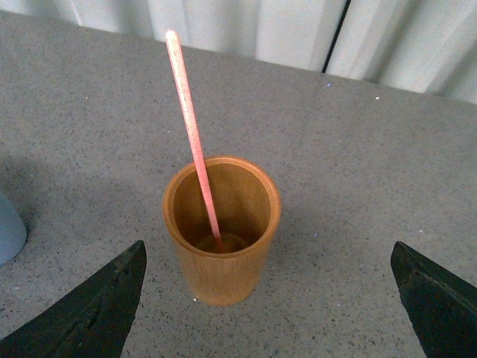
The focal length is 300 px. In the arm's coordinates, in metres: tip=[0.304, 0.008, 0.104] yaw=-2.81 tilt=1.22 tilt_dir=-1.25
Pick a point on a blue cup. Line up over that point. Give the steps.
Blue cup: at (12, 227)
Spot straight below the gripper: (234, 357)
Offset right in the picture ≈ -0.217 m
Offset up in the picture ≈ 0.097 m
Picture right, in the arm's axes = (cos(yaw), sin(yaw)) = (cos(-2.81), sin(-2.81)) = (-0.946, -0.326)
Picture up, in the arm's axes = (-sin(yaw), cos(yaw)) = (0.326, -0.946)
Move = offset right × picture right + offset up × picture up = -0.217 × (-0.946, -0.326) + 0.097 × (0.326, -0.946) = (0.237, -0.021) m
Goal = tip + move = (0.304, 0.008) + (0.237, -0.021) = (0.541, -0.013) m
Length of the move = √(0.237² + (-0.021)²) = 0.238 m
Lined up before moving (within 0.02 m)? 0.238 ≥ 0.02, so no
